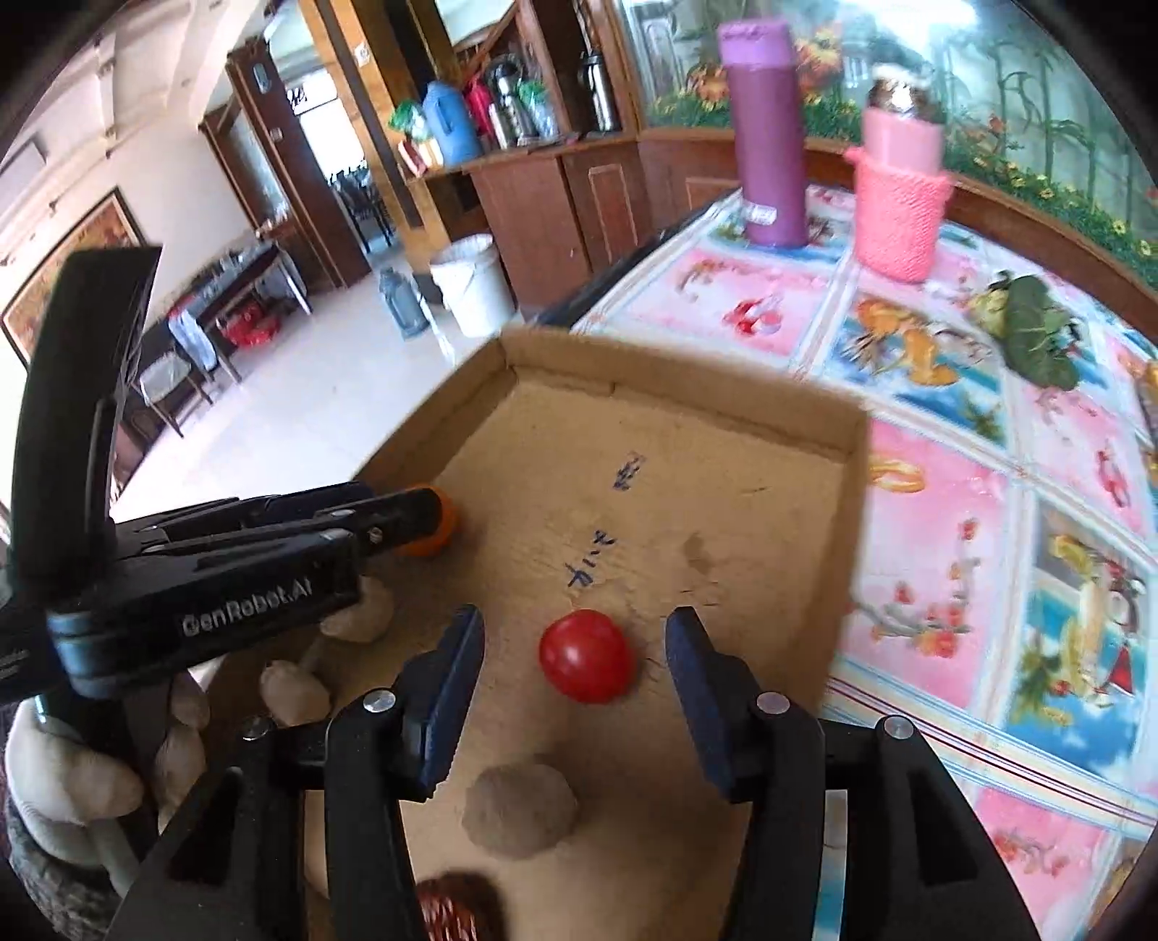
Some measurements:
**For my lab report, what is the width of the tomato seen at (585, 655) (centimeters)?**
About 2.8 centimeters across.

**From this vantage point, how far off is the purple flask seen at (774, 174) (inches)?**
About 10.4 inches.

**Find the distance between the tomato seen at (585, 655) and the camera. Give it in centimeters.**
Roughly 13.2 centimeters from the viewpoint.

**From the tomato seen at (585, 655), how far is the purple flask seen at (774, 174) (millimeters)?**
I'd say 379 millimeters.

